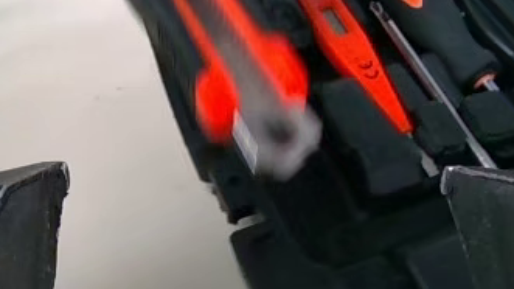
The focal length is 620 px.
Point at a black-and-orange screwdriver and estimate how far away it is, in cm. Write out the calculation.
Location: (342, 39)
Edges: (345, 76), (377, 53)
Apparent size = sqrt((377 - 345)^2 + (76 - 53)^2) = 39 px
Actual size: about 1.6 cm
Distance = focal length * actual size / apparent size = 620 * 1.6 / 39 = 25.4 cm
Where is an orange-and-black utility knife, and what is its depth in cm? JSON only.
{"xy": [239, 70], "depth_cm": 15.0}
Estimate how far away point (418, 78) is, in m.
0.241
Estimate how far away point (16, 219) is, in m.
0.077
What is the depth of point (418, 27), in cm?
25.2
